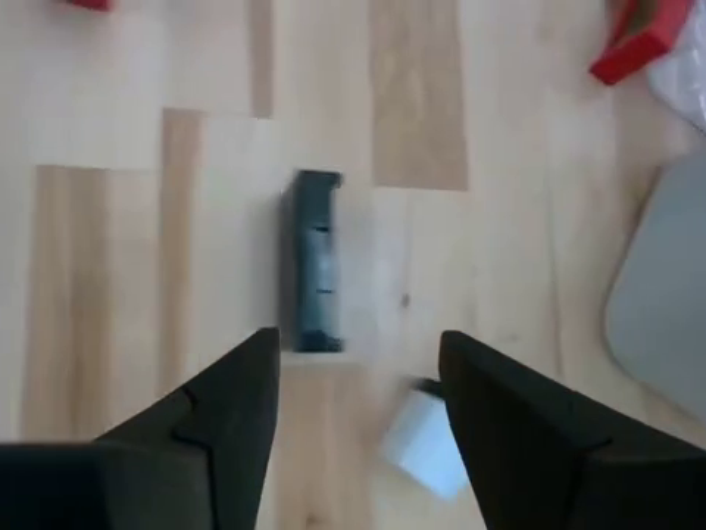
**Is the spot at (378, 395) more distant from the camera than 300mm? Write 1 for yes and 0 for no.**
0

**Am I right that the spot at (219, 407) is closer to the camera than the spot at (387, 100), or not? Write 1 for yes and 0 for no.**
1

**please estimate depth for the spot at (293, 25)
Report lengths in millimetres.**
204

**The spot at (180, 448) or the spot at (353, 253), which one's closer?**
spot at (180, 448)

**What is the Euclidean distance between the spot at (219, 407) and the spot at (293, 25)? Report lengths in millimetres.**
186

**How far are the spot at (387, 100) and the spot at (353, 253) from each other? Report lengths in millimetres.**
72

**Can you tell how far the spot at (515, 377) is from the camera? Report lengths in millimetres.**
82

